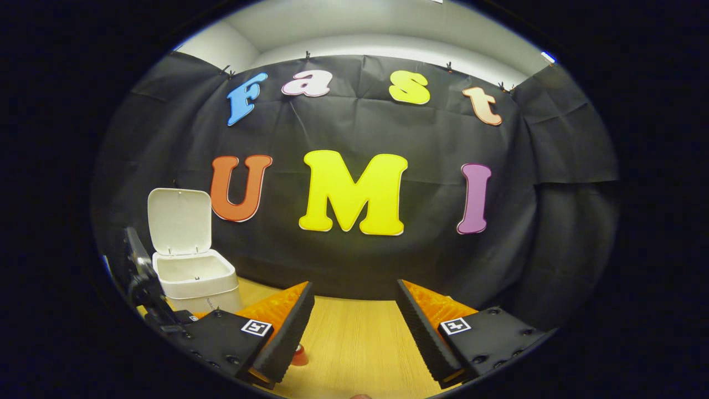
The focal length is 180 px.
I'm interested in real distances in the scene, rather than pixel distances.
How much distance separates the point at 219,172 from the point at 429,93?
1.091 metres

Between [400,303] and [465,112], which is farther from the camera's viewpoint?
[465,112]

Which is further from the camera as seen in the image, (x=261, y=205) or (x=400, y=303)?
(x=261, y=205)

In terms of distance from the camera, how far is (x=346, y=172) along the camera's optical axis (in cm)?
64.1

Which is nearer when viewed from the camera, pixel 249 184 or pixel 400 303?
pixel 400 303

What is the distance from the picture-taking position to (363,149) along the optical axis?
25.16 inches

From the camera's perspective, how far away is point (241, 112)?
660mm

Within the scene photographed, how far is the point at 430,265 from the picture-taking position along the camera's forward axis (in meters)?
0.669

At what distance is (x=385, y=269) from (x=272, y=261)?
0.472 metres

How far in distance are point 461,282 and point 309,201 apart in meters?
0.820

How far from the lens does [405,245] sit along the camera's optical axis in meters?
0.645

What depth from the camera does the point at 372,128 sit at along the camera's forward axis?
639 millimetres

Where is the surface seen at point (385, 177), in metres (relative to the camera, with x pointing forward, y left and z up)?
(0.636, -0.106, 0.114)

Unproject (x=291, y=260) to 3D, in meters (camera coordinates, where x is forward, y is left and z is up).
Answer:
(0.654, 0.264, -0.253)

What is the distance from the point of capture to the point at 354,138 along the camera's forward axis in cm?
64.0

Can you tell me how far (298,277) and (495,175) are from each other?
3.318 feet

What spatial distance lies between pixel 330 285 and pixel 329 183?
1.593 feet

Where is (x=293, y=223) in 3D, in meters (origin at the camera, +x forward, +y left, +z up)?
(0.644, 0.240, -0.078)

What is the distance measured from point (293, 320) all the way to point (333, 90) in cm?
89.1

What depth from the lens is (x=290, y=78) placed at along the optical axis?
25.81 inches

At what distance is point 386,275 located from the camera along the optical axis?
2.221 ft
